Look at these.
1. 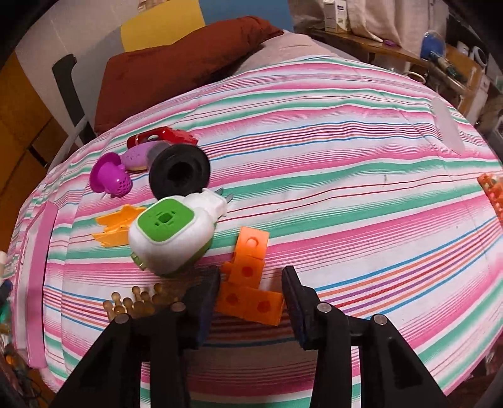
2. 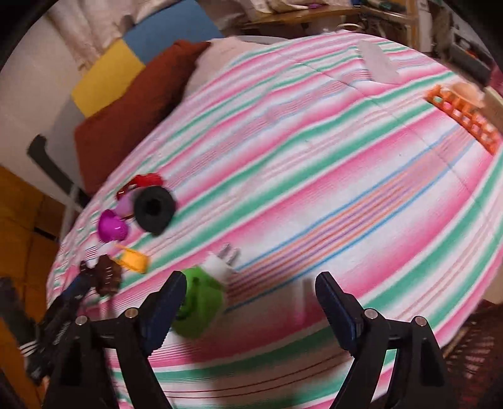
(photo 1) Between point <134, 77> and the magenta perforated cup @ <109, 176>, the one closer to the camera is the magenta perforated cup @ <109, 176>.
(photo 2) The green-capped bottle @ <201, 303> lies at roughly 13.4 cm from the camera.
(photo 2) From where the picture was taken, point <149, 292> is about 20.1 cm away.
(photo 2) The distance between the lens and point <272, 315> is 14.2 cm.
